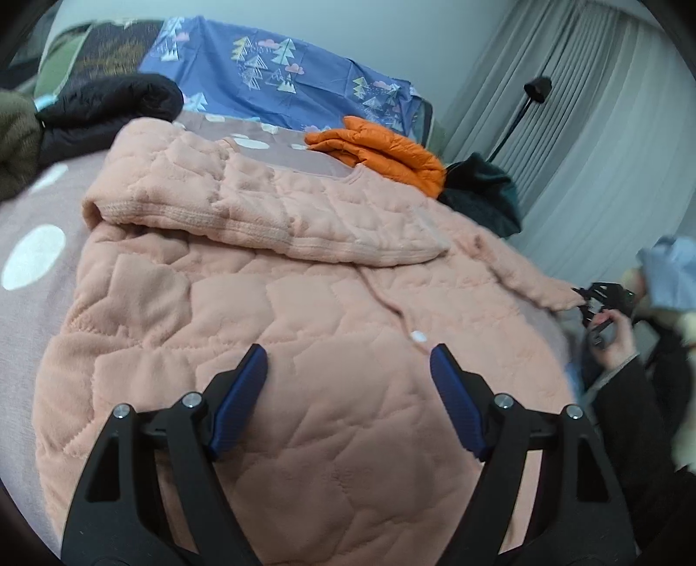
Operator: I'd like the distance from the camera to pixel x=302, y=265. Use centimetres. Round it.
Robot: About 20 cm
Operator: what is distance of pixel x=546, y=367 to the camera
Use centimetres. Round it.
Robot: About 23 cm
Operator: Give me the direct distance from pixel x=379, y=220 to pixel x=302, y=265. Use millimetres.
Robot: About 117 mm
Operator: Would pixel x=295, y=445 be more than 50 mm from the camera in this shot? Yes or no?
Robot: Yes
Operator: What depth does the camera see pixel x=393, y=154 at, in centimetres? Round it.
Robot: About 47 cm
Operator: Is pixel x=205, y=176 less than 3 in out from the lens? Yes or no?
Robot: No
